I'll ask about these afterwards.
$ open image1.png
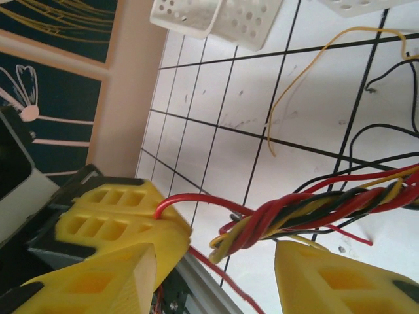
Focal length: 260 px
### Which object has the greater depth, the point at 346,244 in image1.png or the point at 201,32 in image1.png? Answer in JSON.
{"result": "point at 201,32 in image1.png"}

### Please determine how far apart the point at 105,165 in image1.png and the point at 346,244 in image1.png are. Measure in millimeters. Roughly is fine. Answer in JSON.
{"result_mm": 619}

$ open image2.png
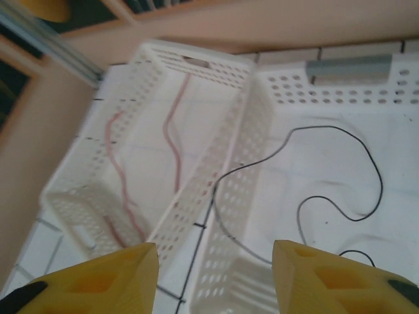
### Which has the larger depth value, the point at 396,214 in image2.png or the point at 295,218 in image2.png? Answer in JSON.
{"result": "point at 295,218 in image2.png"}

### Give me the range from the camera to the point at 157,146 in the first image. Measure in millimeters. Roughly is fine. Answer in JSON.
{"result_mm": 567}

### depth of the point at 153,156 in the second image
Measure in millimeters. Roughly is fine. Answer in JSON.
{"result_mm": 459}

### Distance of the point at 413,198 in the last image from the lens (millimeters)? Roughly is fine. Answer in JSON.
{"result_mm": 262}

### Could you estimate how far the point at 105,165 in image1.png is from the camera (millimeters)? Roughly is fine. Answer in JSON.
{"result_mm": 688}

